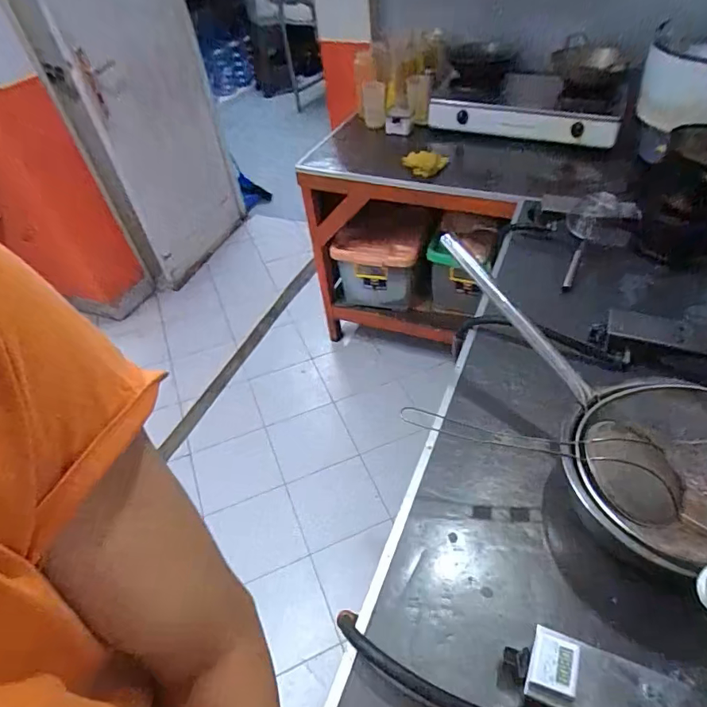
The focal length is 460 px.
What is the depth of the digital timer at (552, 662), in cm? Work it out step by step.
Edges: (562, 634), (553, 694)
Real size ≈ 7.2 cm
Apparent size = √((562 - 553)² + (694 - 634)²) = 61 px
Distance = focal length · real size / apparent size = 460 · 7.2 / 61 = 54.3 cm
